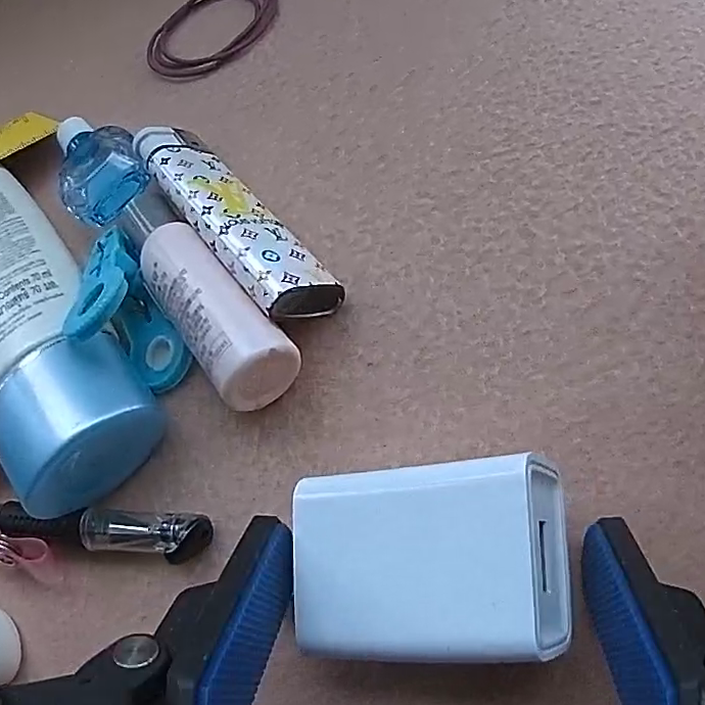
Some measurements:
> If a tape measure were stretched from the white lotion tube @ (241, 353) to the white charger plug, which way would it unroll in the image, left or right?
Right.
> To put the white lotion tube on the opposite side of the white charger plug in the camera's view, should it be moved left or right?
Right.
